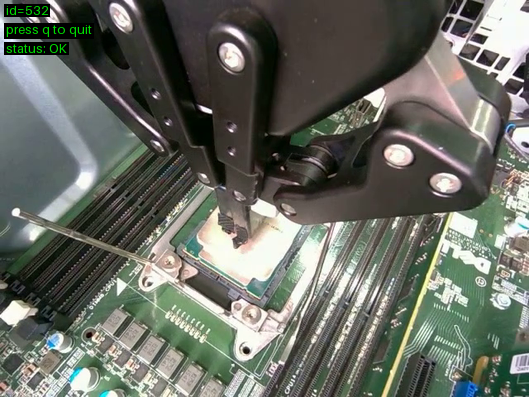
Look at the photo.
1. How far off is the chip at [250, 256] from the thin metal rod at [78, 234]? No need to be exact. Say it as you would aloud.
seventy-five millimetres
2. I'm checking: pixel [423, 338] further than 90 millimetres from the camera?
yes
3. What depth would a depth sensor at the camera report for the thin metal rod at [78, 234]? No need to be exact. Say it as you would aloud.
one hundred twelve millimetres
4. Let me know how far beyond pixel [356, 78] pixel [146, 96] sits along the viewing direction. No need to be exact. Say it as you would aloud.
twenty-eight millimetres
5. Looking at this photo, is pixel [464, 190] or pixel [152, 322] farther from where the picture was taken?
pixel [152, 322]
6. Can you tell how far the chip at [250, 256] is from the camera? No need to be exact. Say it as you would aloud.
one hundred fifty-eight millimetres
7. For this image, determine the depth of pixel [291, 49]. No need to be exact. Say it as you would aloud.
sixty-three millimetres
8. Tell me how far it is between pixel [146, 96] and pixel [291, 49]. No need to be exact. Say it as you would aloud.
forty-six millimetres
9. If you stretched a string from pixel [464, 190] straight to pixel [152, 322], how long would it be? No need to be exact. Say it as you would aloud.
one hundred thirty-five millimetres
